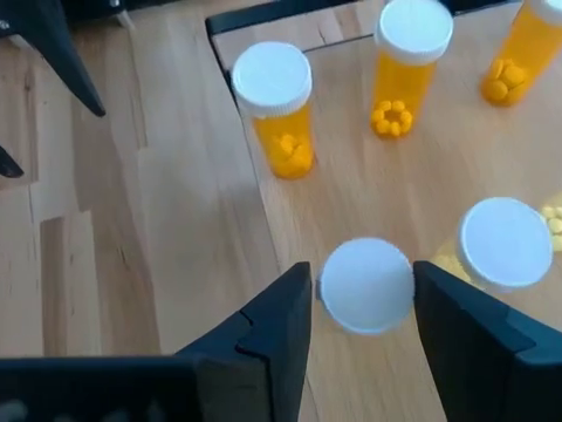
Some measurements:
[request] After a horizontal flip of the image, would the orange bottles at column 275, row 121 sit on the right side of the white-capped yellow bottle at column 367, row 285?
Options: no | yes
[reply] yes
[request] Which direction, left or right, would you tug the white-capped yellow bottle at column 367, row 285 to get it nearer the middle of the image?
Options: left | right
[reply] left
